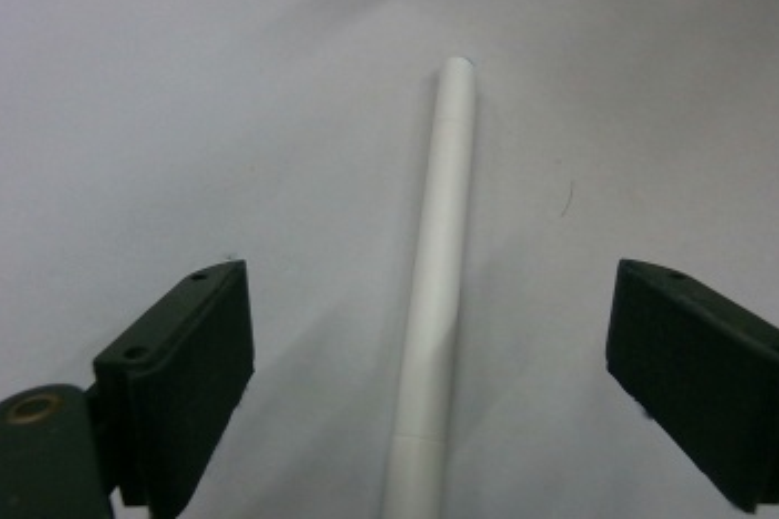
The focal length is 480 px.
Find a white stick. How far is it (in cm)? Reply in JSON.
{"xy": [418, 446], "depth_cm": 11.2}
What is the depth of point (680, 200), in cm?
15.3
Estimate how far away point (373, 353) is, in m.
0.124
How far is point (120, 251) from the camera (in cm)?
13.1
